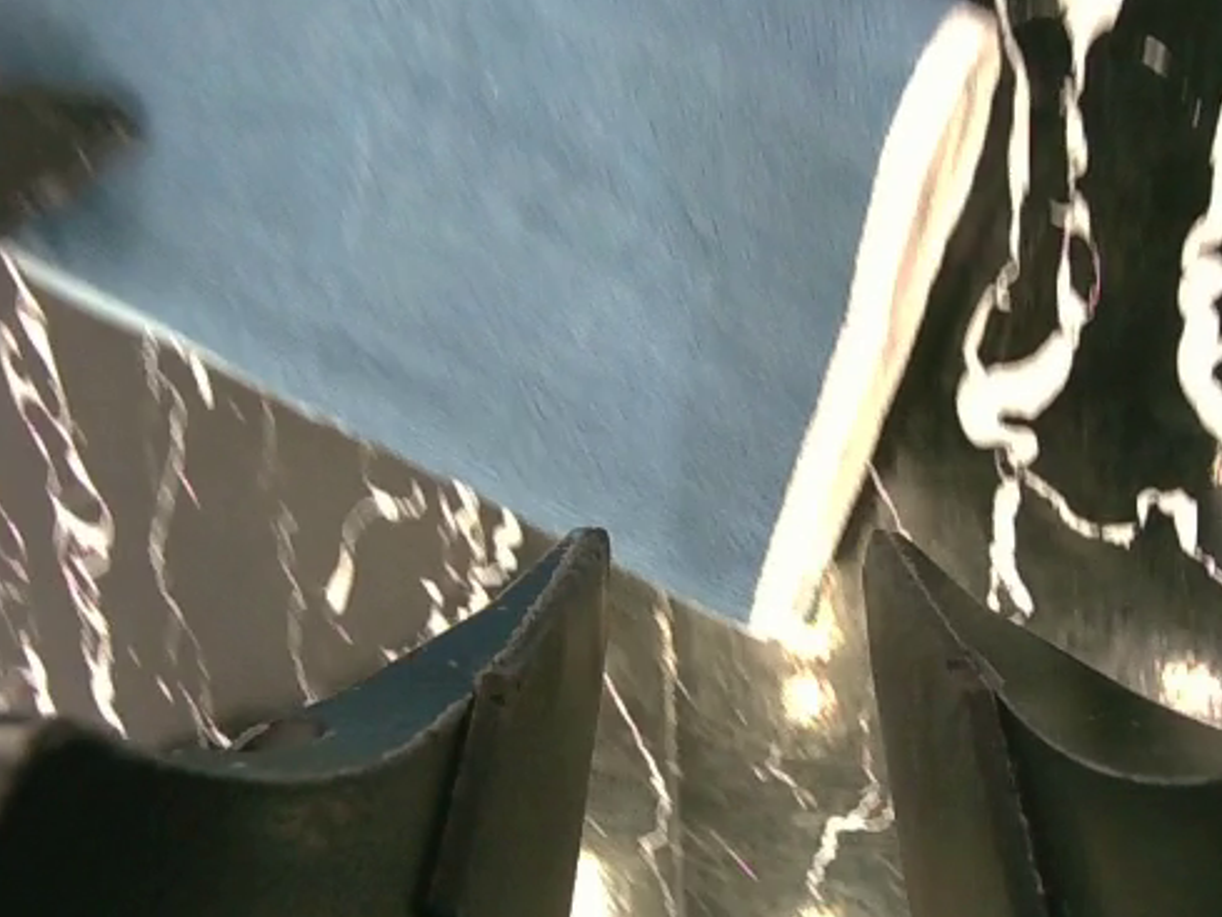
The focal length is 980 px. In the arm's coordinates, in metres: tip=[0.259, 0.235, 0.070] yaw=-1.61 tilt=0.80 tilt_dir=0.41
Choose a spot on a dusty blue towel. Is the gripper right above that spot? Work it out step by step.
Dusty blue towel: at (518, 151)
Spot straight below the gripper: (827, 497)
Gap right in the picture ≈ -0.063 m
Gap up in the picture ≈ 0.067 m
Picture right, in the arm's axes = (cos(yaw), sin(yaw)) = (cos(-1.61), sin(-1.61)) = (-0.039, -0.999)
Picture up, in the arm's axes = (-sin(yaw), cos(yaw)) = (0.999, -0.039)
Move = gap right × picture right + gap up × picture up = -0.063 × (-0.039, -0.999) + 0.067 × (0.999, -0.039) = (0.069, 0.060) m
Goal = tip + move = (0.259, 0.235) + (0.069, 0.060) = (0.328, 0.295) m
Distance to move = √(0.069² + 0.060²) = 0.091 m
Lined up (within 0.02 m)? 0.091 ≥ 0.02, so no
